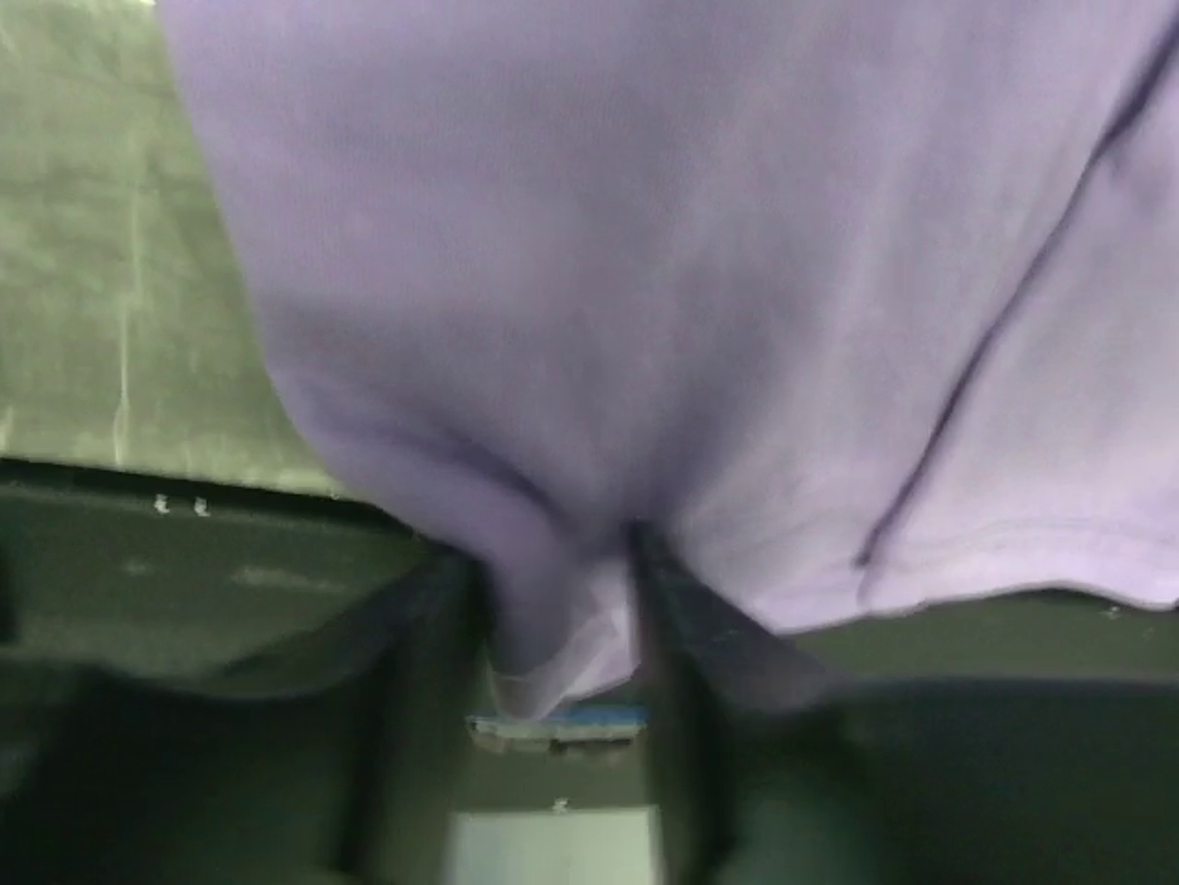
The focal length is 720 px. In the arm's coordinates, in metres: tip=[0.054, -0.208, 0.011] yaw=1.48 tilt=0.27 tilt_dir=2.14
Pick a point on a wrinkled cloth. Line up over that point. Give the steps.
Wrinkled cloth: pixel (800, 284)
Going straight down, the gripper lands at: (558, 532)
Offset right in the picture: about 0.043 m
Offset up in the picture: about 0.052 m
Picture right, in the arm's axes = (cos(yaw), sin(yaw)) = (cos(1.48), sin(1.48)) = (0.091, 0.996)
Picture up, in the arm's axes = (-sin(yaw), cos(yaw)) = (-0.996, 0.091)
Move = offset right * picture right + offset up * picture up = 0.043 * (0.091, 0.996) + 0.052 * (-0.996, 0.091) = (-0.048, 0.048) m
New position = tip + move = (0.054, -0.208) + (-0.048, 0.048) = (0.006, -0.160) m
Distance to move = sqrt((-0.048)^2 + 0.048^2) = 0.068 m
Lined up to begin with (within 0.02 m)? 0.068 >= 0.02, so no
